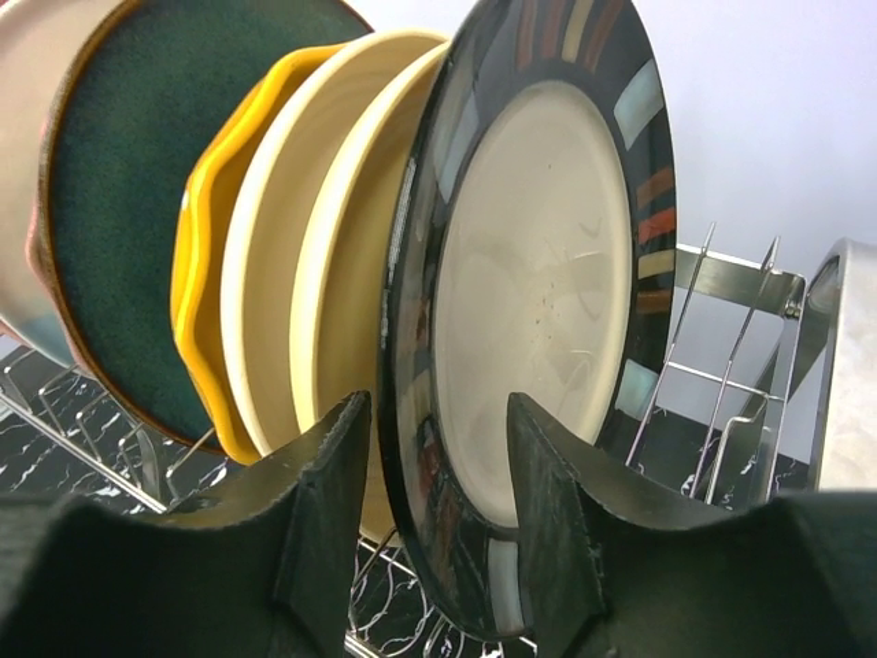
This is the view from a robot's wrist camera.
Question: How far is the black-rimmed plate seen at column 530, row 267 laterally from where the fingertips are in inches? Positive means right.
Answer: +1.3

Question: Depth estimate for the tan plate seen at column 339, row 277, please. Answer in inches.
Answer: 5.9

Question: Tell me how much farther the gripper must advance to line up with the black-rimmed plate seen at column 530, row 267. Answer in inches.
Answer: 2.4

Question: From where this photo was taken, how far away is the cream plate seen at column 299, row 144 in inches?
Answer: 6.2

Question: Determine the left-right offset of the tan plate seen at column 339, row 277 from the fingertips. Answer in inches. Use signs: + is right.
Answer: -1.1

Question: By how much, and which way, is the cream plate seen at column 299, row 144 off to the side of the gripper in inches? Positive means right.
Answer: -1.6

